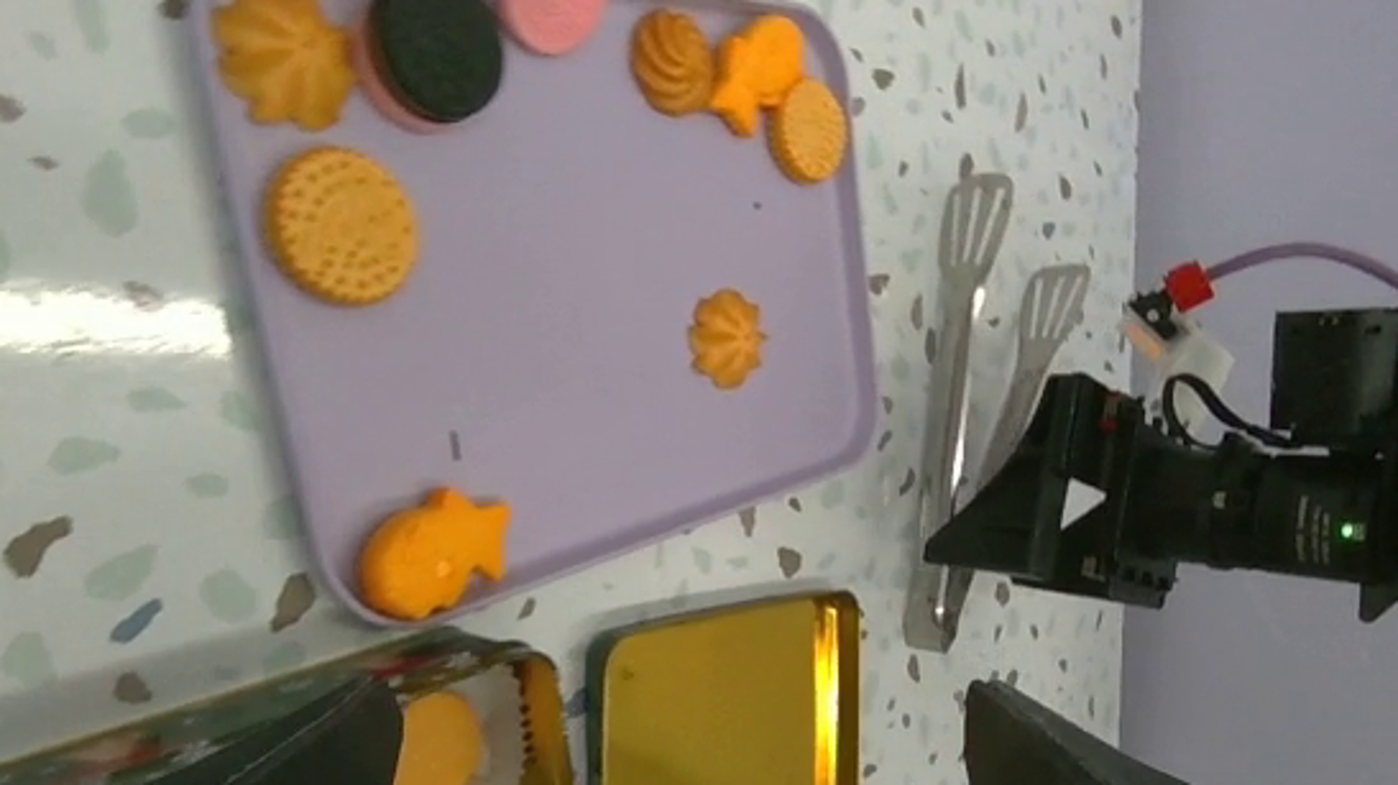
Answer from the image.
**Would the orange cookie seen at (343, 231) lead if the orange cookie seen at (343, 231) and the lid seen at (724, 712) got reeled in toward the camera together?**
yes

**Would pulling the orange cookie seen at (343, 231) toward the lid seen at (724, 712) mean dragging it to the left in the image?**
no

**Does the orange cookie seen at (343, 231) fall short of being as far from the camera as the lid seen at (724, 712)?**
yes

**After rotating the picture half a turn, is the orange cookie seen at (343, 231) on the left or right of the lid seen at (724, 712)?**
right

